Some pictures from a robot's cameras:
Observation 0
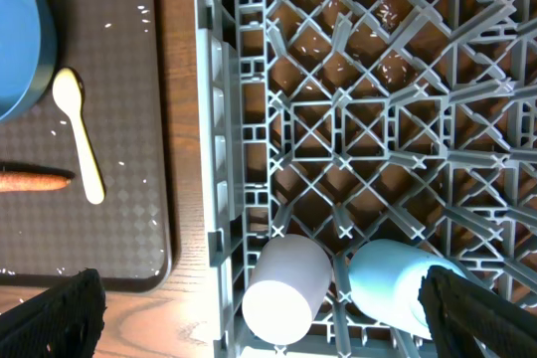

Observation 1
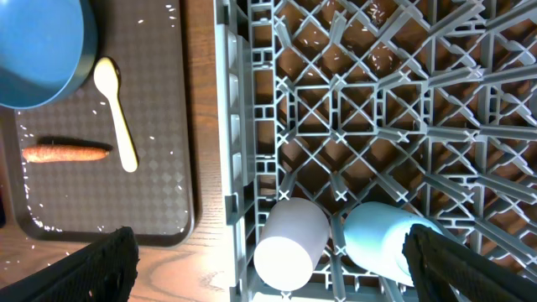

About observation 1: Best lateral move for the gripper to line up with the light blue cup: right.
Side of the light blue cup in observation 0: right.
